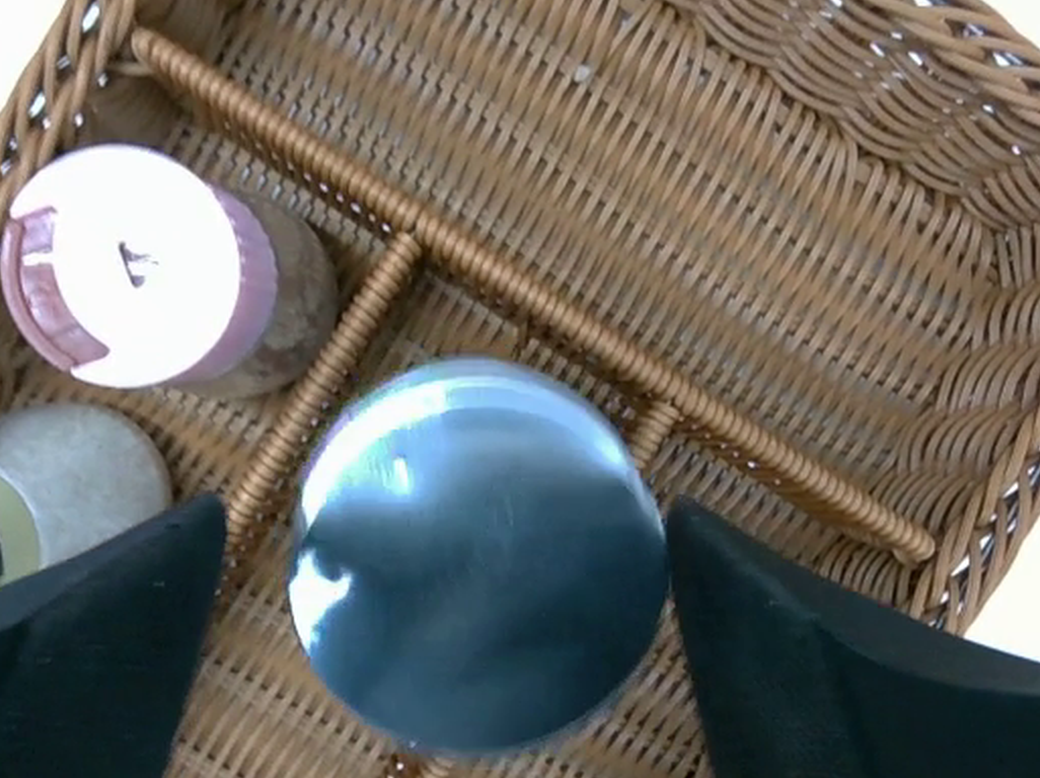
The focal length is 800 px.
Would a 2 centimeters slot accommodate the cap at (138, 270) widthwise?
(A) Yes (B) No

(B) No

